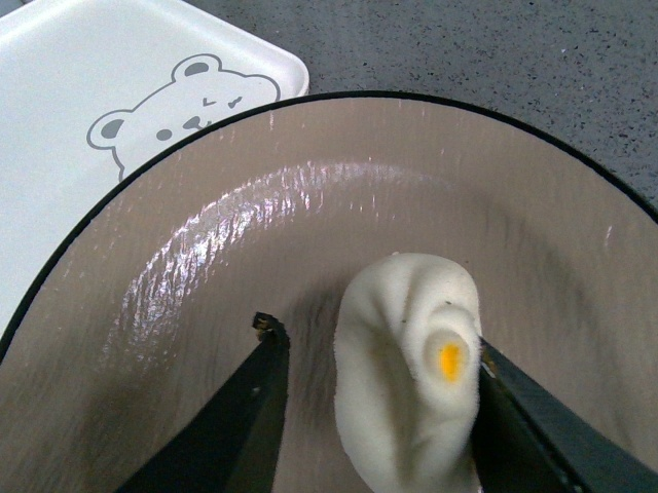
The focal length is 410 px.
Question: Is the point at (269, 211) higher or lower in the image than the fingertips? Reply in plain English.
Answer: The point at (269, 211) is higher in the image.

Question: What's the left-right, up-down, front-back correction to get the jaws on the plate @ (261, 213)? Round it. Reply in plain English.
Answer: Getting the fingertips onto the plate @ (261, 213) requires moving 4 cm left, 0 cm up and 7 cm forward.

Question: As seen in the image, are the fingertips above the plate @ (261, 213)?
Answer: No.

